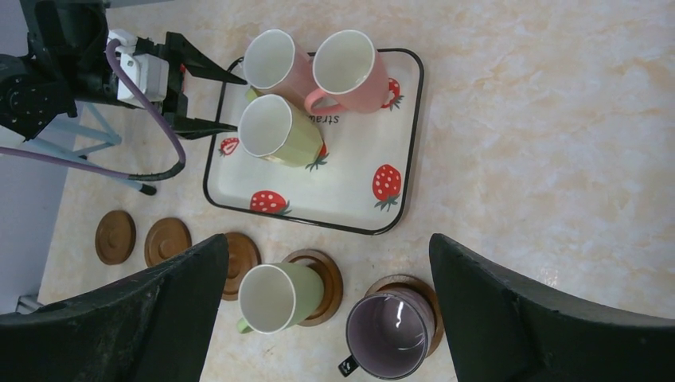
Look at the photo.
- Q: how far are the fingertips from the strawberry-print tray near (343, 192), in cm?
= 35.8
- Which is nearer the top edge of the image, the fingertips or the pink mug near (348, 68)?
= The pink mug near (348, 68)
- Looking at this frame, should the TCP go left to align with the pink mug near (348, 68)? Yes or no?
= No
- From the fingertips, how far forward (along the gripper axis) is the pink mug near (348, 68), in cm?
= 33.3
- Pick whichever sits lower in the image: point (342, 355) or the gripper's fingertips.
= Point (342, 355)
